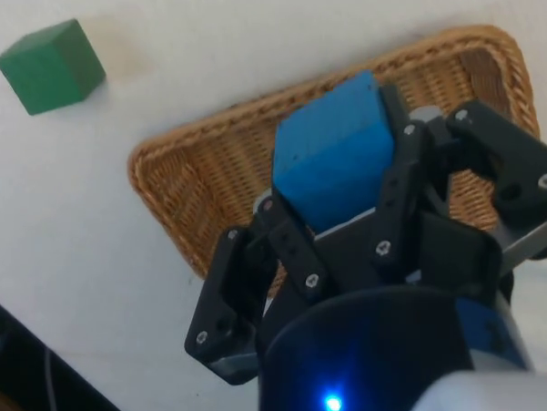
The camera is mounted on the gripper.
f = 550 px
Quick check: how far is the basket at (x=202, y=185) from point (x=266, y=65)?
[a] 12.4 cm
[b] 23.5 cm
a
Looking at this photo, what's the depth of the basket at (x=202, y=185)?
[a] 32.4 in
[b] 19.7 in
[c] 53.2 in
b
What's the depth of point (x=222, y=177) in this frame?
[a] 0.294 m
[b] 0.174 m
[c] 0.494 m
c
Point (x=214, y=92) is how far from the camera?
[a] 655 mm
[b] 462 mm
b
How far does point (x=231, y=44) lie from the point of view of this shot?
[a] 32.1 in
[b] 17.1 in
b
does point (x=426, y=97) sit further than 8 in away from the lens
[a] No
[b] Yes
b
